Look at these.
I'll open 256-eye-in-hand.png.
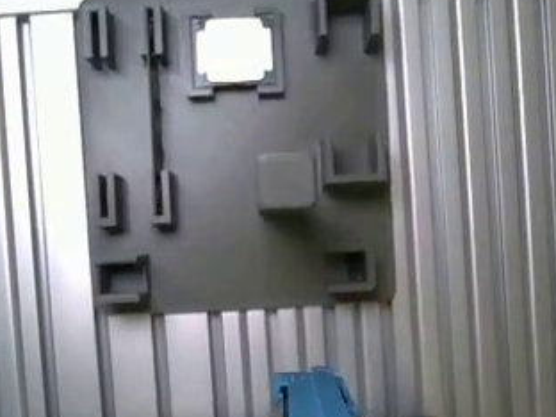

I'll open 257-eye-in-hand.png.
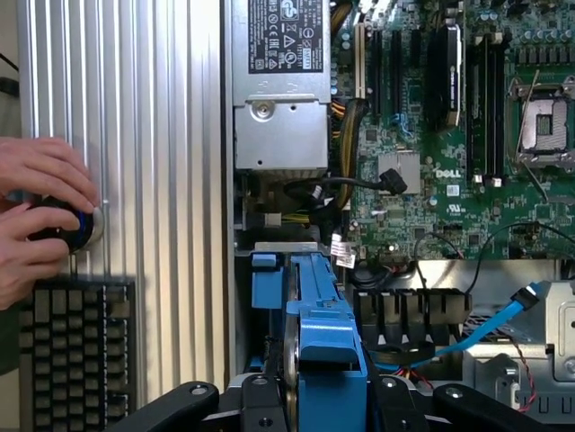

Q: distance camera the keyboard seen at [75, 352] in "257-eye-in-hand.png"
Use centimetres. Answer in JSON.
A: {"answer_cm": 38.4}
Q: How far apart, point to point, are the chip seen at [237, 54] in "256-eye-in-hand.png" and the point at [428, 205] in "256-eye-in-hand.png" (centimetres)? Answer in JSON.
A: {"answer_cm": 16.5}
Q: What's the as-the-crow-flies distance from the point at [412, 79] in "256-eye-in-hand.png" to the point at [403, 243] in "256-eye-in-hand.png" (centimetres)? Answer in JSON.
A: {"answer_cm": 11.3}
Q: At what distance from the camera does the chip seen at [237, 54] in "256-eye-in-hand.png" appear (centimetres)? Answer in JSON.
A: {"answer_cm": 47.9}
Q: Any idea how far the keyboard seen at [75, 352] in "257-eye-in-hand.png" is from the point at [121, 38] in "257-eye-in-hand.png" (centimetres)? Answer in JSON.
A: {"answer_cm": 36.2}
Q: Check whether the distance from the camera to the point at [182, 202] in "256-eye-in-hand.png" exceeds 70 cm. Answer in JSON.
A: {"answer": false}
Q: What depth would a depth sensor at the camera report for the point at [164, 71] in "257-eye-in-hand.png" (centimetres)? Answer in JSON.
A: {"answer_cm": 41.0}
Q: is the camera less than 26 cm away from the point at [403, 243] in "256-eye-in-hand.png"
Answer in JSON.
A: {"answer": false}
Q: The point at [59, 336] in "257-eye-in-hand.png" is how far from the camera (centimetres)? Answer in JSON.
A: {"answer_cm": 38.7}
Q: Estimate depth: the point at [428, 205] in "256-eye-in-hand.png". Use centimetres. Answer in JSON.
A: {"answer_cm": 49.3}
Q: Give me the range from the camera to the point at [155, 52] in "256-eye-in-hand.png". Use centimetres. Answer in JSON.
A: {"answer_cm": 46.8}
